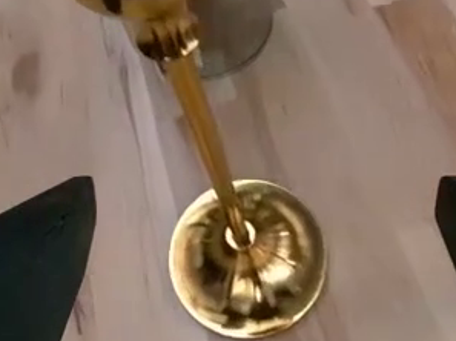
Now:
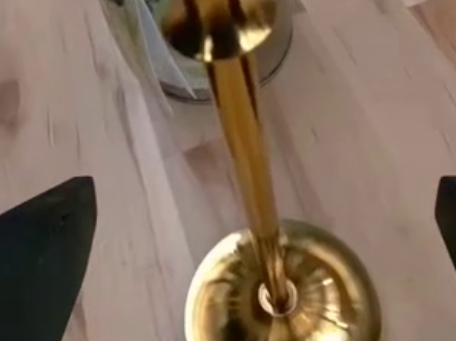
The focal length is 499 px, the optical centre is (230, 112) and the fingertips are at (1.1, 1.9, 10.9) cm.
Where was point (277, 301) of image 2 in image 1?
[240, 239]
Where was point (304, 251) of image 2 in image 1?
[270, 207]
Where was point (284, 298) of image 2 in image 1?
[245, 237]
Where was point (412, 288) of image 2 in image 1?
[352, 241]
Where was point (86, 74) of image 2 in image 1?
[96, 52]
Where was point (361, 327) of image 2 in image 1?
[305, 266]
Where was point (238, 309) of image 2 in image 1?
[211, 248]
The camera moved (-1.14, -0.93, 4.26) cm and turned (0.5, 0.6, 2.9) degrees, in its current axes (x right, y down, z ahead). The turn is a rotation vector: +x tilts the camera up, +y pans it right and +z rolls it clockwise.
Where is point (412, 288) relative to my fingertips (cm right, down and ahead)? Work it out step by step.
Match in image 1: (352, 241)
Lens distortion: small
Corrected for the turn = (352, 241) rotated by (-0.5, -0.6, -2.9) degrees = (353, 239)
Shift in x = 353 - 412 = -59 px
Pixels from centre = 353 - 230 = 123 px
Depth = (focal length * move right - pixels from centre * move ahead) / shift = (499 * (-1.14) - 123 * 4.26) / (-59) = (-568.86 - 523.98) / (-59) = -1092.84 / (-59) = 18.5 cm
Right of the camera = (x - centre x) * depth / focal length = (412 - 230) * 18.5 / 499 = 6.7 cm
Down from the camera = (y - centre y) * depth / focal length = (288 - 112) * 18.5 / 499 = 6.5 cm
Offset = (right, down, depth) - fingertips = (6.7, 6.5, 18.5) - (1.1, 1.9, 10.9) = (5.6, 4.6, 7.6) cm
Would the fingertips close on that exact spot? no
